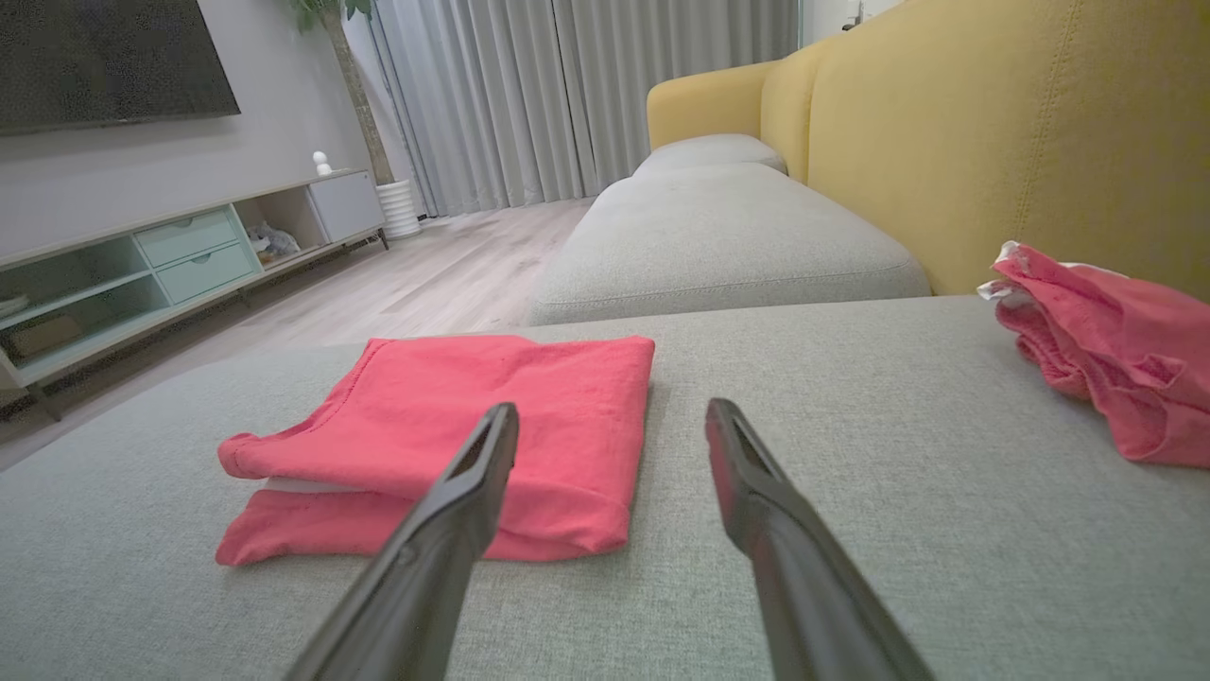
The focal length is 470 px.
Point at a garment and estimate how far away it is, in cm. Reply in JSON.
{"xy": [380, 438], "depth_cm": 25.8}
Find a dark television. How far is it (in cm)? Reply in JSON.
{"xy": [111, 62], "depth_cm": 169.6}
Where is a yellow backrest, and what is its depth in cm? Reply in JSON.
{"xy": [1010, 126], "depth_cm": 45.4}
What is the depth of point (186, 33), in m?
1.982
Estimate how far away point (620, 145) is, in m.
3.349
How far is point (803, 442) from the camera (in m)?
0.241
